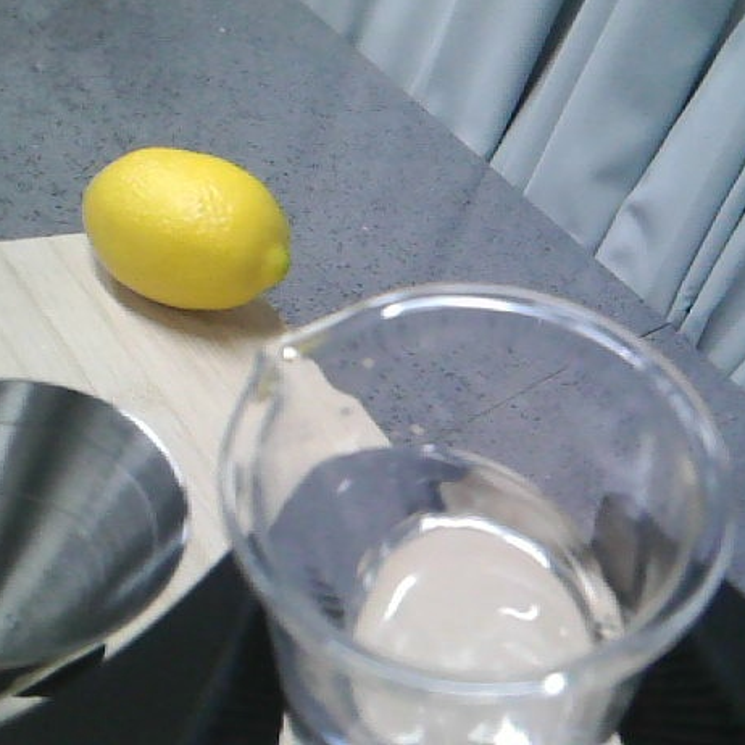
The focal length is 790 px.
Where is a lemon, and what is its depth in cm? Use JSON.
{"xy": [187, 229], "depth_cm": 30.9}
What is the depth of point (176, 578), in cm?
26.1
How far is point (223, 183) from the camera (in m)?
0.32
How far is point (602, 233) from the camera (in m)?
0.64
